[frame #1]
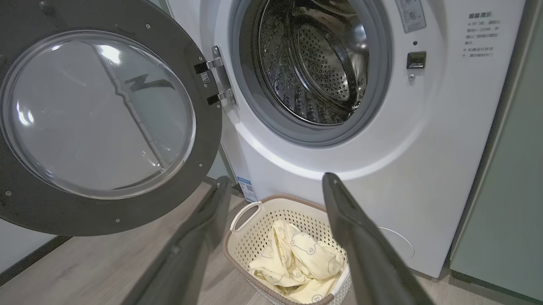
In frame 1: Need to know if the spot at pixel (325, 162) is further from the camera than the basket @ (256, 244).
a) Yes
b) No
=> b) No
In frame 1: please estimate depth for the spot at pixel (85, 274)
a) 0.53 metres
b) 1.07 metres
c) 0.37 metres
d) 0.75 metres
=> d) 0.75 metres
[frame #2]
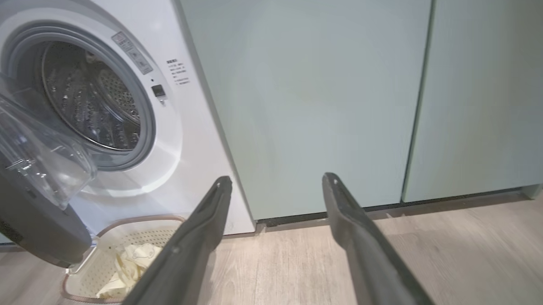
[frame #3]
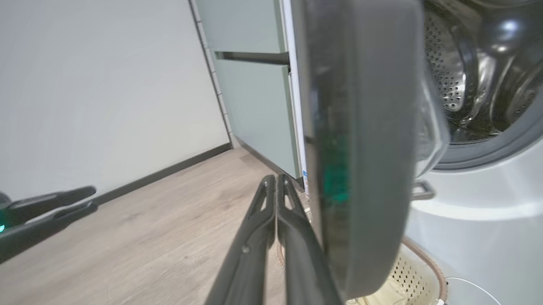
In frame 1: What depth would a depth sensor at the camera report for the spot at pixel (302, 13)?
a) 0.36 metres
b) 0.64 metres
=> b) 0.64 metres
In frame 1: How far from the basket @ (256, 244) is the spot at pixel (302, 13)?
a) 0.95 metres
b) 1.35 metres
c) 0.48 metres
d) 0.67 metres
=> d) 0.67 metres
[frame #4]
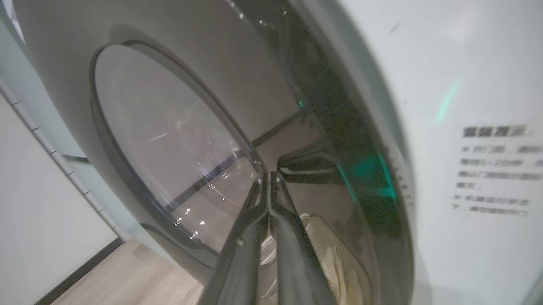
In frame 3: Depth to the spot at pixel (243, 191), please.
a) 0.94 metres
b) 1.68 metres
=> a) 0.94 metres
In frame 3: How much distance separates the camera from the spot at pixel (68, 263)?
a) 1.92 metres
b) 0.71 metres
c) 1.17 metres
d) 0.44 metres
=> b) 0.71 metres
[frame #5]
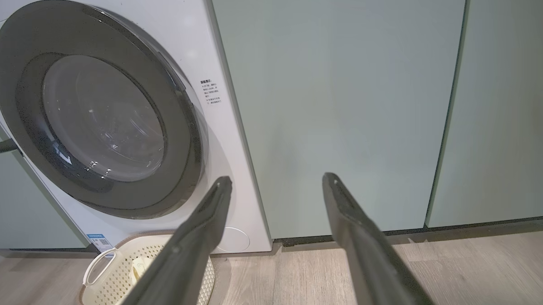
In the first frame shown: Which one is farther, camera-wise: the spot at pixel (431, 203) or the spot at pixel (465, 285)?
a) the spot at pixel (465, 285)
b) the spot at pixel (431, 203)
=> a) the spot at pixel (465, 285)
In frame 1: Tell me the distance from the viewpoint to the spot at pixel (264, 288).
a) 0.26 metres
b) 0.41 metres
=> b) 0.41 metres
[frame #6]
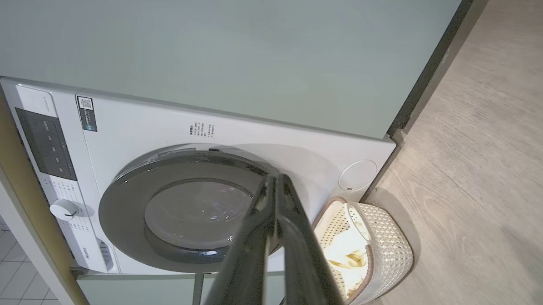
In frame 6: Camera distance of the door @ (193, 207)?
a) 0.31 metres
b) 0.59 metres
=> b) 0.59 metres
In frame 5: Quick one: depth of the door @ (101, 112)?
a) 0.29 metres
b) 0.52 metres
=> b) 0.52 metres
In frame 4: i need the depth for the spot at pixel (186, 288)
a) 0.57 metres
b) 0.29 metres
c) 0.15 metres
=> a) 0.57 metres
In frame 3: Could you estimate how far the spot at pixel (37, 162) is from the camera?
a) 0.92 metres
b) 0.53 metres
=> a) 0.92 metres
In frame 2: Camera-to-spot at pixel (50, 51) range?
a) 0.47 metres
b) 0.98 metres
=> a) 0.47 metres
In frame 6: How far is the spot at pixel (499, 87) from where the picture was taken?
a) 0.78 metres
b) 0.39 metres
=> b) 0.39 metres
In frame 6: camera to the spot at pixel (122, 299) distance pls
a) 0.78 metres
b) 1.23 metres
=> a) 0.78 metres
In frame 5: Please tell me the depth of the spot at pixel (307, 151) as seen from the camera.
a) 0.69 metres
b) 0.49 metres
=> b) 0.49 metres
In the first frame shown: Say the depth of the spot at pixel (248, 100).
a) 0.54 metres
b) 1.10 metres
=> a) 0.54 metres
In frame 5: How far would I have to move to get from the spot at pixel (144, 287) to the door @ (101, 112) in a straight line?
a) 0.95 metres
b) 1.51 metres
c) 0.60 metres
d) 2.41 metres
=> c) 0.60 metres
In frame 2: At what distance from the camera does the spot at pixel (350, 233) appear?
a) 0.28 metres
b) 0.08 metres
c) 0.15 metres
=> b) 0.08 metres
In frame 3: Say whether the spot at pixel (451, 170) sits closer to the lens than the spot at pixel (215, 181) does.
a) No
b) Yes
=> b) Yes
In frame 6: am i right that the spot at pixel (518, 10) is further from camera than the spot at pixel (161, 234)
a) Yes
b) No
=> b) No
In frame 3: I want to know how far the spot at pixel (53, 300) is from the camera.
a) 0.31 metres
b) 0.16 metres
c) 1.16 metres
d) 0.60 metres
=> d) 0.60 metres
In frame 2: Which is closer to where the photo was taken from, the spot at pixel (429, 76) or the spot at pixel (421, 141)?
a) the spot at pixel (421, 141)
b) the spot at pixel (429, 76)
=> b) the spot at pixel (429, 76)
